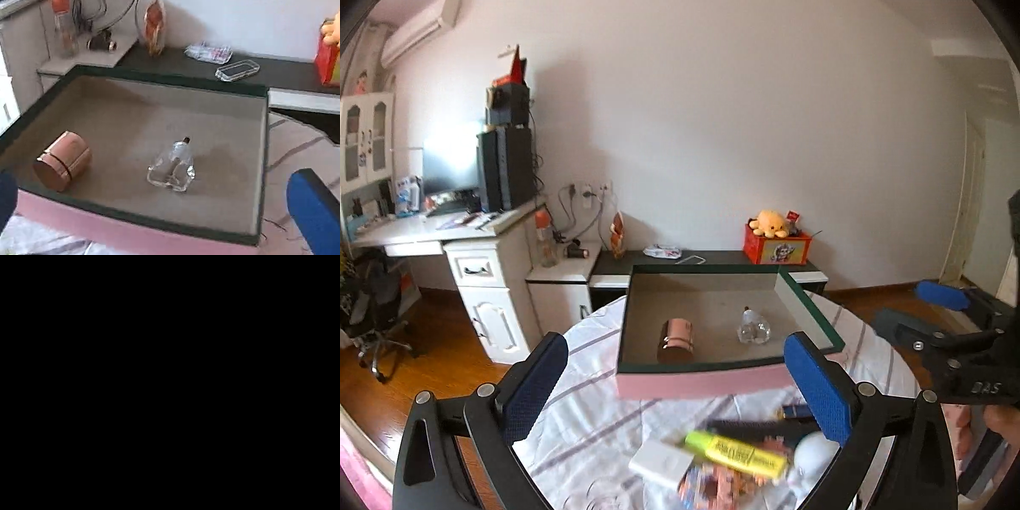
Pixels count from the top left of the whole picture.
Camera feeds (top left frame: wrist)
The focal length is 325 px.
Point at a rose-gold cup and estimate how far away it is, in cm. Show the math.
Location: (62, 160)
Endpoints: (48, 146), (79, 178)
Size in pixels = sqrt((79 - 48)^2 + (178 - 146)^2) = 45 px
Real size: about 4.6 cm
Depth = focal length * real size / size in pixels = 325 * 4.6 / 45 = 33.2 cm
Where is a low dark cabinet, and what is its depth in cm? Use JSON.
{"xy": [313, 83], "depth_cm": 108.6}
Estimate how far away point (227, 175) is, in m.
0.34
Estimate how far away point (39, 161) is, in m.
0.30
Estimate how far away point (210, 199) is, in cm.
30.5
